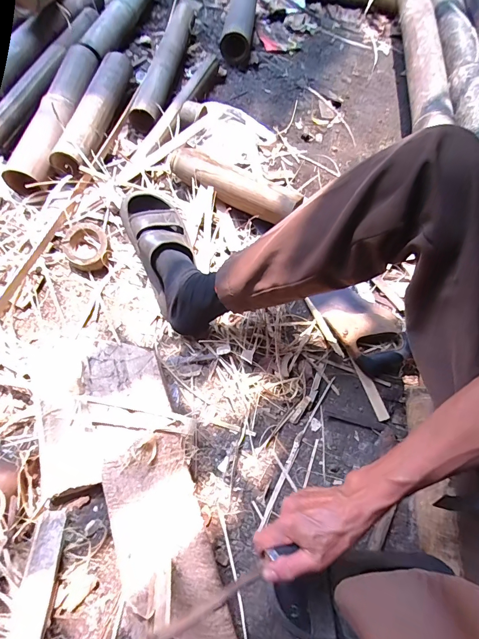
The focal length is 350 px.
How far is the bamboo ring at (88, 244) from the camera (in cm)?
70.1
